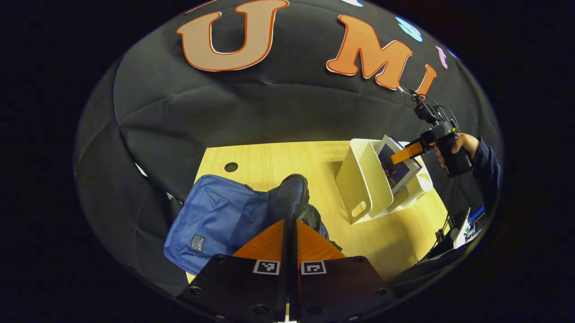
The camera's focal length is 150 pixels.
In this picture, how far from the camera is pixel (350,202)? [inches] Approx. 16.8 in.
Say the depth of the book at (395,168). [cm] Approx. 35.2 cm.
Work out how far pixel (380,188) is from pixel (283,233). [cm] Approx. 40.4 cm.
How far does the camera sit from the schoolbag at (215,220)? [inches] Approx. 11.6 in.
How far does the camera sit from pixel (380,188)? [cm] Approx. 38.2 cm.
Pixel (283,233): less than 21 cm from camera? Yes.
